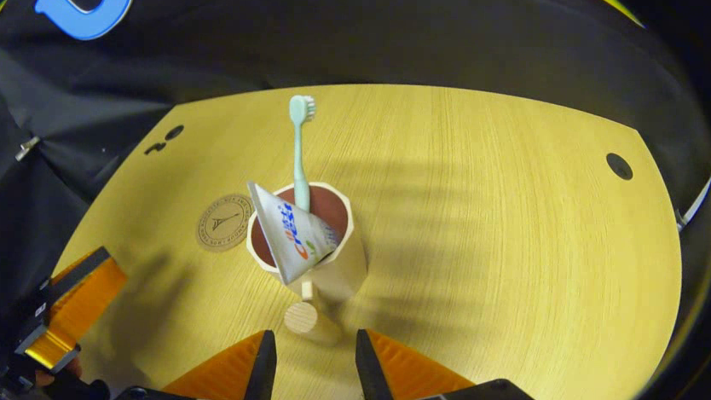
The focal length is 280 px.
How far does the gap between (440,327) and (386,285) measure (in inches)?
2.54

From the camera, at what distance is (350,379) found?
0.177m

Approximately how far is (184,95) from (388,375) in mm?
718

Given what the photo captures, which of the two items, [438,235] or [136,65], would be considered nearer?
[438,235]

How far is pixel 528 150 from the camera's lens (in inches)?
11.78

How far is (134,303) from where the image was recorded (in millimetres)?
247

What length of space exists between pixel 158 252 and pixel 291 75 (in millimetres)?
408

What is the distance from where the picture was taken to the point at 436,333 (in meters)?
0.193

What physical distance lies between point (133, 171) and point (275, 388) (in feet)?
1.878

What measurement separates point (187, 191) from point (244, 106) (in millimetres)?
248

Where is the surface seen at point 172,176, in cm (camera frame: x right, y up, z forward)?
(-31.7, 5.0, 40.2)

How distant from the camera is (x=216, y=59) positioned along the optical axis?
0.407 metres

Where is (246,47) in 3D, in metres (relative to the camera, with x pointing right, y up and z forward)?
(-0.171, 0.302, 0.377)

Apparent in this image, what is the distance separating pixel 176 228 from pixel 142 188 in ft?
0.608

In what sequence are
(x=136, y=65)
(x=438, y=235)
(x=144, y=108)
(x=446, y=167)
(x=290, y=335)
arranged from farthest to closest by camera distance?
(x=144, y=108) > (x=136, y=65) > (x=446, y=167) > (x=438, y=235) > (x=290, y=335)

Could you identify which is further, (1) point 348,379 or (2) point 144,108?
(2) point 144,108

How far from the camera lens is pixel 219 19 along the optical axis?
30.5cm

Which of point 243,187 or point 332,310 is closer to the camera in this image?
point 332,310

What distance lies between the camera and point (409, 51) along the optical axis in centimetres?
35.0

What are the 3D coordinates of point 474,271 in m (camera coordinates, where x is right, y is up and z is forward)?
(0.108, -0.070, 0.222)

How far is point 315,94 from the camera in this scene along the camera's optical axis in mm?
462

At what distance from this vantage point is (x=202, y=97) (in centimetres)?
54.9

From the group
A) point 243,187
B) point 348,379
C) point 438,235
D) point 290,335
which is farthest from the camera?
point 243,187
